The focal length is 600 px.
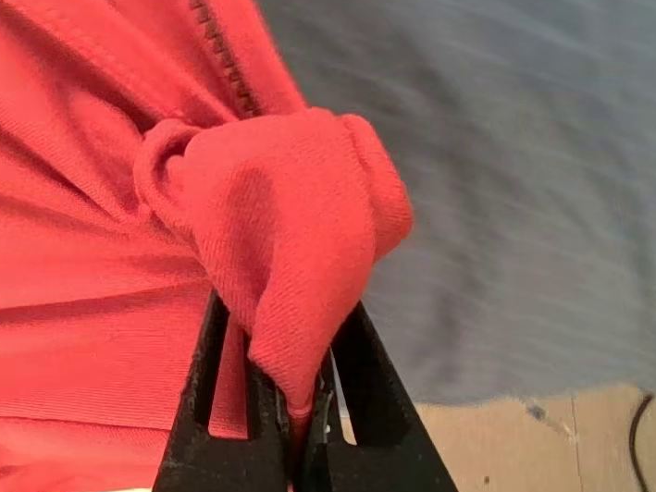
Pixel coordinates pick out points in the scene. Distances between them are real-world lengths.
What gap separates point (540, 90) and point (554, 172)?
0.020 meters

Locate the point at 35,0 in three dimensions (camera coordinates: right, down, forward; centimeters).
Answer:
(-5.4, -4.5, 10.5)

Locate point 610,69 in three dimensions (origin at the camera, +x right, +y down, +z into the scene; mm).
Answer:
(59, -37, 142)

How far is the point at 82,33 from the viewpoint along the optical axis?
10.8 cm

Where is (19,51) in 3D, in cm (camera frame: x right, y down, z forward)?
(-5.9, -3.8, 10.9)

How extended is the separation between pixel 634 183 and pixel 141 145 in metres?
0.114

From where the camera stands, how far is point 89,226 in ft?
0.404

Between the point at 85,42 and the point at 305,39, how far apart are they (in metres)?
0.051

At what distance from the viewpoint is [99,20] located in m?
0.108

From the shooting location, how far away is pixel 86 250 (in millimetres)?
125

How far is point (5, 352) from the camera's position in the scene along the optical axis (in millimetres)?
132

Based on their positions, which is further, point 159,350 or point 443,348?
point 443,348

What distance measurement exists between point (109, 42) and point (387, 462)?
8.8 cm

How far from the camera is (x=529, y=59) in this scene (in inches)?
5.57

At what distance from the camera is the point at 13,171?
11.7 cm

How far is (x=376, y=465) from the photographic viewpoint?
80 mm

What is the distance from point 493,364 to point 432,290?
3.6 cm

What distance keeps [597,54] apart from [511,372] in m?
0.092

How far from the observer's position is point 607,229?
0.526 ft

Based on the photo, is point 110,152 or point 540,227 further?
point 540,227
